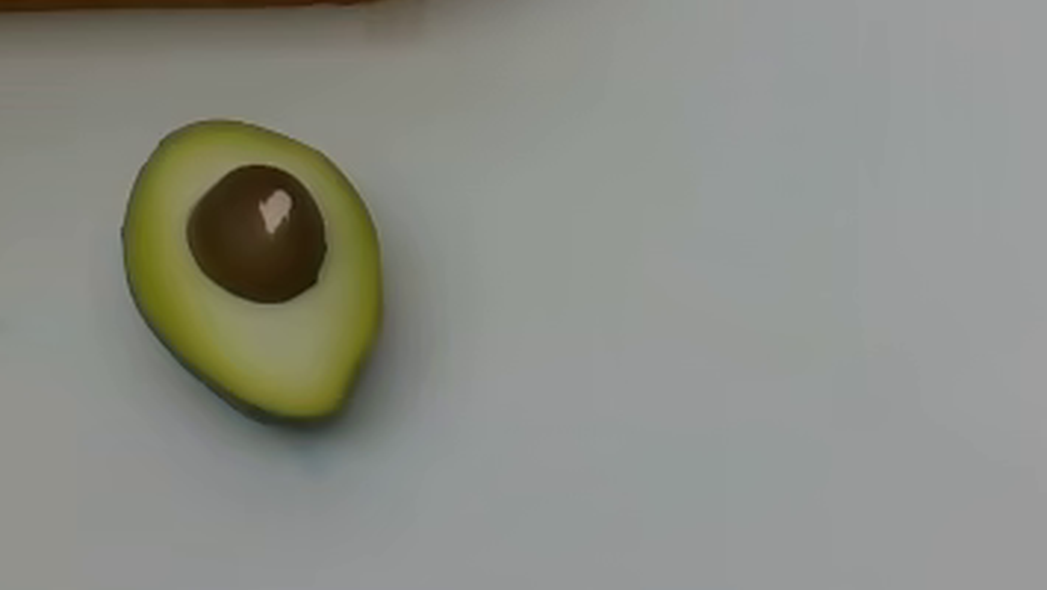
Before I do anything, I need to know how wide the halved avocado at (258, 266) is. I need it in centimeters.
Approximately 7.3 centimeters.
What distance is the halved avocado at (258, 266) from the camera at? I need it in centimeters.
That's 44.0 centimeters.
